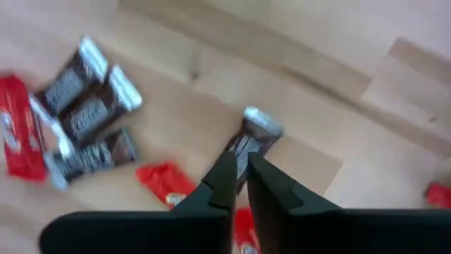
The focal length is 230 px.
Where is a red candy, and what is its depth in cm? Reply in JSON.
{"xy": [25, 164], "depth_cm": 19.2}
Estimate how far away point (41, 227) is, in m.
0.222
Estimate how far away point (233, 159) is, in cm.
9.7
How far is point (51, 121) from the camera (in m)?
0.187
